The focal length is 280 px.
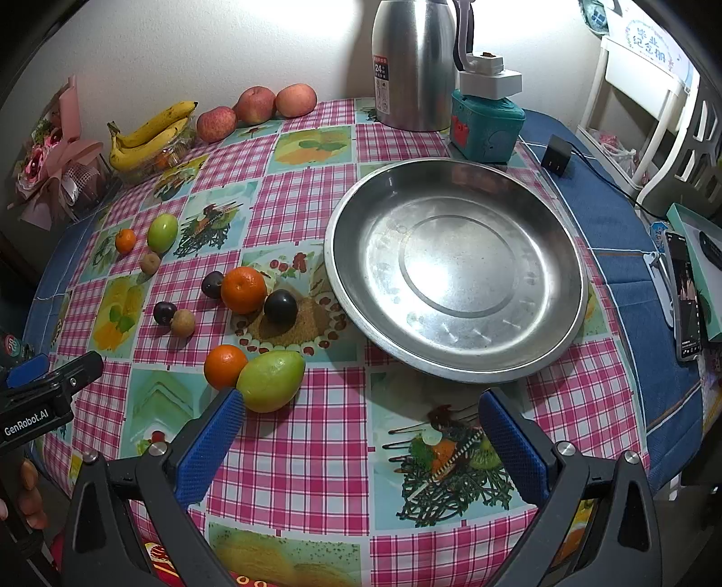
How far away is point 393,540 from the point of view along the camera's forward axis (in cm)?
13.2

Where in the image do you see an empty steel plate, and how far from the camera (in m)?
(456, 267), 0.235 m

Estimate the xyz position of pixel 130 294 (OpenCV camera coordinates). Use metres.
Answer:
(-0.286, -0.020, 0.258)

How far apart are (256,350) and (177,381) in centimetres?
8.7

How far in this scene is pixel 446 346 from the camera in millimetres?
203

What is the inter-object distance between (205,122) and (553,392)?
615mm

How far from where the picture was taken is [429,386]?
0.190 metres

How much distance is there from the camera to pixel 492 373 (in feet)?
0.521

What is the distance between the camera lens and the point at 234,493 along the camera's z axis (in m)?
0.155

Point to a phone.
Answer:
[686,294]

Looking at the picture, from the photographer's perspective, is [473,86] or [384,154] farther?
[384,154]

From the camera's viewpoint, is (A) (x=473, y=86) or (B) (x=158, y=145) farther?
(B) (x=158, y=145)

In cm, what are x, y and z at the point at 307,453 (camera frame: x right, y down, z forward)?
(-3.6, 9.8, 17.1)

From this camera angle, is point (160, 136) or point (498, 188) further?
point (160, 136)

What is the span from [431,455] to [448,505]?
1.52 inches

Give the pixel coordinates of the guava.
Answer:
(270,380)

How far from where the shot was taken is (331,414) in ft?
0.610

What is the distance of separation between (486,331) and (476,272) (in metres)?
0.056

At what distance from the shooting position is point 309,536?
0.448 ft

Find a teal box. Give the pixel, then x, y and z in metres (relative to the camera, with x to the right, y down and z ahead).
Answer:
[485, 127], at (0.147, -0.215, 0.247)

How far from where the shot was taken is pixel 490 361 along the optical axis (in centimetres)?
18.4
